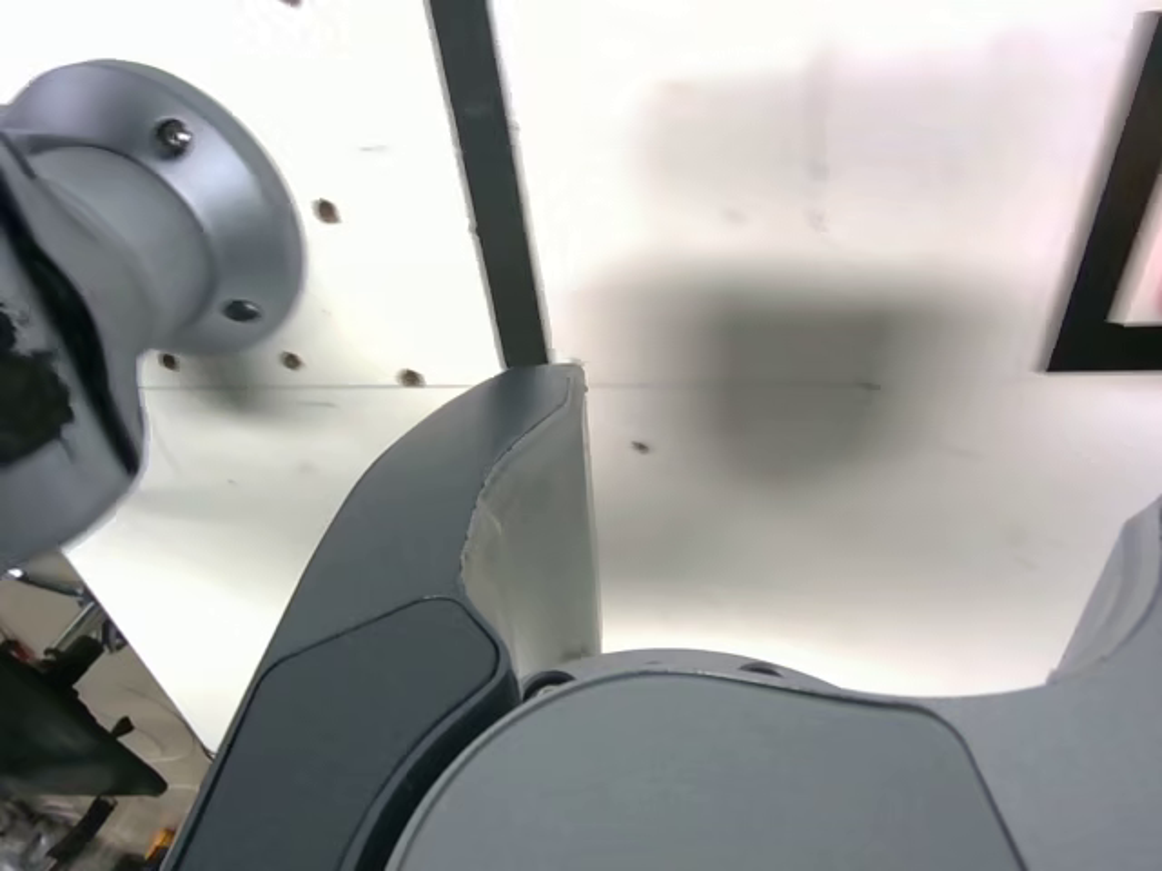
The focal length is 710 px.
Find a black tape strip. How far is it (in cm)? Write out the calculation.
Location: (492, 182)
Edges: (464, 186), (518, 175)
Span in pixels = sqrt((518 - 464)^2 + (186 - 175)^2) = 55 px
Real span: about 1.8 cm
Depth = focal length * real span / span in pixels = 710 * 1.8 / 55 = 23.2 cm
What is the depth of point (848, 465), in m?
0.275
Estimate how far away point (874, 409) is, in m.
0.258
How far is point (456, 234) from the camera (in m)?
0.246
